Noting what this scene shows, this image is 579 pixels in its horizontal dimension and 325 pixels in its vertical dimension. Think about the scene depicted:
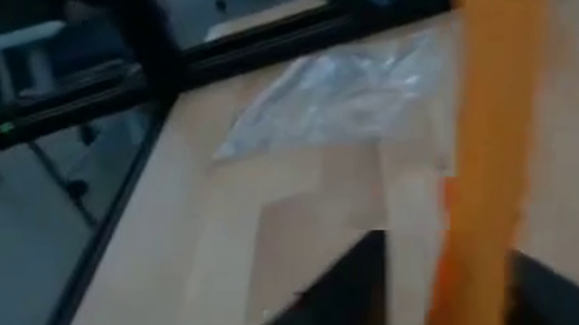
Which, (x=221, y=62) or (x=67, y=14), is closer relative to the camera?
(x=221, y=62)

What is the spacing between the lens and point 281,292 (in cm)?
30.5

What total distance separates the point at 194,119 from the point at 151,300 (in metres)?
0.230

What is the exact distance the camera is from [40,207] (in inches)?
89.61

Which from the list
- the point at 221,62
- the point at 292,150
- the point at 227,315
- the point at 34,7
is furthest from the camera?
the point at 34,7

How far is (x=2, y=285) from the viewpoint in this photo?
6.294 ft

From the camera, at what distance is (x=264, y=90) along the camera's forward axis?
1.725ft

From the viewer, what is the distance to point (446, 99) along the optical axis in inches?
15.58

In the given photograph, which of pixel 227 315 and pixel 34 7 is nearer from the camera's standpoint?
pixel 227 315

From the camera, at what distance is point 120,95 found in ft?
1.995

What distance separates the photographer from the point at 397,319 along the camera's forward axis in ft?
0.846

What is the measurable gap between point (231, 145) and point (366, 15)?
0.195m

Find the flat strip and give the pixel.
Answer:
(471, 275)

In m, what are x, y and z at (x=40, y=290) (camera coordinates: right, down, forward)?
(-0.755, 0.397, 1.806)

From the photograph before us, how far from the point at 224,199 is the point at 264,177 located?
3.2cm

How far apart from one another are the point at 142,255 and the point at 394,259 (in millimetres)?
184

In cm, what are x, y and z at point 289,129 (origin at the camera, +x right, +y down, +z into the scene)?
(0.2, -2.7, 45.0)

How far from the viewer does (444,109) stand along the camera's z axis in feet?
1.268
